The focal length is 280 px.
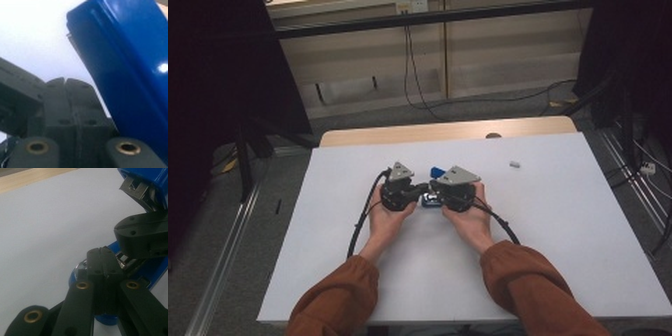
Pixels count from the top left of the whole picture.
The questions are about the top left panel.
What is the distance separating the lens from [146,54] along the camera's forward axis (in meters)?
0.074

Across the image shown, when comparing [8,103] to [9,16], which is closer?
[8,103]

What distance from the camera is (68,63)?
0.219 metres

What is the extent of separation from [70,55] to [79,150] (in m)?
0.157

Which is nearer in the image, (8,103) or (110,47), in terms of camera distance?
(110,47)

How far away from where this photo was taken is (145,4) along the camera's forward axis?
8.1 cm

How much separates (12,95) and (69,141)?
1.61 inches

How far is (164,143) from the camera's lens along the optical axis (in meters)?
0.074

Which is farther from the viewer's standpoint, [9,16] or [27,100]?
[9,16]

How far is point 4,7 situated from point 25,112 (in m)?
0.184

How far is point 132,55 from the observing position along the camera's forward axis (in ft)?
0.238

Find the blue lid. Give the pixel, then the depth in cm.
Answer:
(156,85), 7.2 cm

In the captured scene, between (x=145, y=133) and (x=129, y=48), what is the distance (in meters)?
0.022

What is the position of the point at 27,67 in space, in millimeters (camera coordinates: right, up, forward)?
(-42, 13, 206)

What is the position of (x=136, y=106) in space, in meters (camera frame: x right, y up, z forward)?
(0.013, -0.006, 0.075)

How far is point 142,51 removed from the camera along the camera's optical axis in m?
0.073

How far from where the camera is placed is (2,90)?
0.343ft

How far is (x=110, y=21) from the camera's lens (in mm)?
74
